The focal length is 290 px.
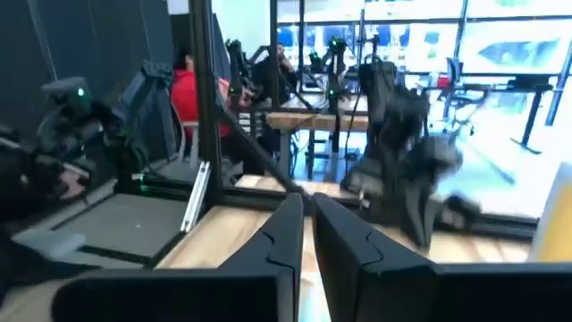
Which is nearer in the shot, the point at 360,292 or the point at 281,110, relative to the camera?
the point at 360,292

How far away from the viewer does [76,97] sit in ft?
1.760

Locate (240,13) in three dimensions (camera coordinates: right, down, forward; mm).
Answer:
(-540, -1786, 3588)

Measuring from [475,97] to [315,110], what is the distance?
3289 millimetres

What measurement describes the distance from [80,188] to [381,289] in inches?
23.54

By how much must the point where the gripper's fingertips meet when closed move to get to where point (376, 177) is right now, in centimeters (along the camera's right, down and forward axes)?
(16.3, 1.8, 44.1)

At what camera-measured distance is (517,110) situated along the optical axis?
374.3 centimetres

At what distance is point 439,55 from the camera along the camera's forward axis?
3.982 m

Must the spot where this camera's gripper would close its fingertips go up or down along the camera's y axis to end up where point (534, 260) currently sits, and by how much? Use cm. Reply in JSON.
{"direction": "down", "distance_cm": 12.1}

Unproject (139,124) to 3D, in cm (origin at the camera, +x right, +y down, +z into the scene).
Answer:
(-35.8, -8.3, 71.8)

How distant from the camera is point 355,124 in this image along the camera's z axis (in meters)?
1.494

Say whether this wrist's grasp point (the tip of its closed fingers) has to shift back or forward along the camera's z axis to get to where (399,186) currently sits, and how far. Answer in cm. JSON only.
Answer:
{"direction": "forward", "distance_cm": 37.7}

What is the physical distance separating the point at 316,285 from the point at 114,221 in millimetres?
451

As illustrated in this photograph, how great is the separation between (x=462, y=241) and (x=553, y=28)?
4.570 m

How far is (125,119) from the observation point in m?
0.650

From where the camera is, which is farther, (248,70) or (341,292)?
(248,70)

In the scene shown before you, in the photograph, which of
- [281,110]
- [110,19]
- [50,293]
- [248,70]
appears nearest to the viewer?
[50,293]

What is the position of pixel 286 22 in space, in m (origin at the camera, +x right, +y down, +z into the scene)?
(0.023, -1.627, 3.489)

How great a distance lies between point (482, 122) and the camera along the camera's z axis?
3.904 metres

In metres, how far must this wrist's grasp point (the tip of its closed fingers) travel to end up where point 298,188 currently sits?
0.521

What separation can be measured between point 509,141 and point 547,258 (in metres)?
4.422

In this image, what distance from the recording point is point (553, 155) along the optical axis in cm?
333.1

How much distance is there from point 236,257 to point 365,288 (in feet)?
0.089

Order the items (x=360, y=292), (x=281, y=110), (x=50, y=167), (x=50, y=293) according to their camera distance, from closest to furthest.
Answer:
1. (x=360, y=292)
2. (x=50, y=293)
3. (x=50, y=167)
4. (x=281, y=110)

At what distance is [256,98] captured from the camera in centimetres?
186.2

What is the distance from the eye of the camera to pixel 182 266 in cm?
47.9

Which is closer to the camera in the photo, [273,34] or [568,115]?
[273,34]
